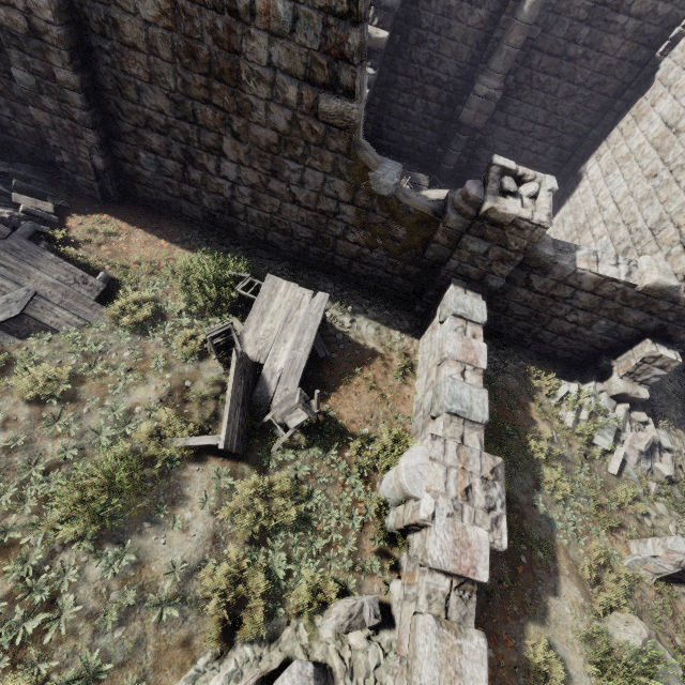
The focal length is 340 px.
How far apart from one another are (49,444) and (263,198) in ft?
20.2

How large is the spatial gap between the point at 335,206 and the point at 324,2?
3233 millimetres

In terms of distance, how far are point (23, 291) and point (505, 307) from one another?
10.1 metres

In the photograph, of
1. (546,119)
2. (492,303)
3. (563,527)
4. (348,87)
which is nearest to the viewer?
(348,87)

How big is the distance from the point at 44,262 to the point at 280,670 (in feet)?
24.9

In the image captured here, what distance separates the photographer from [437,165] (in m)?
15.0

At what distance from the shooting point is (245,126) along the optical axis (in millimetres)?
6738

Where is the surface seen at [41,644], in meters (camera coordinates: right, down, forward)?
(-3.47, 3.49, 3.95)

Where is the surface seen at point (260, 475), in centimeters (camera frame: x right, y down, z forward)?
(-136, 222, 570)

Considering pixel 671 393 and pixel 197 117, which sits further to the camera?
pixel 671 393

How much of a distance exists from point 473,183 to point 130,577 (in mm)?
8678

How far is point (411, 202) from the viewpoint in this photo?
7211 millimetres

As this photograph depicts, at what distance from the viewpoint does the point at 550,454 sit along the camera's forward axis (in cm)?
757

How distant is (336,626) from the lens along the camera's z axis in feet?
15.1

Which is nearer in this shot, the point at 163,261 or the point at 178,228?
the point at 163,261

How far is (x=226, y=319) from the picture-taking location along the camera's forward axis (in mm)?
7352

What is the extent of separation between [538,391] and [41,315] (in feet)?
35.6

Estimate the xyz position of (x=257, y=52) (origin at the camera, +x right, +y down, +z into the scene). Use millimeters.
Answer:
(-1429, -4864, 5754)

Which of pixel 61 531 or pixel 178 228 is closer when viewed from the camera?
pixel 61 531

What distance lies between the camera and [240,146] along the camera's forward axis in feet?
23.2

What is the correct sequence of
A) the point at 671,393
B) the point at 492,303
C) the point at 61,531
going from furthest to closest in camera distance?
the point at 671,393, the point at 492,303, the point at 61,531

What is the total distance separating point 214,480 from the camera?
5469mm

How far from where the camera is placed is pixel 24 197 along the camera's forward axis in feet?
24.4
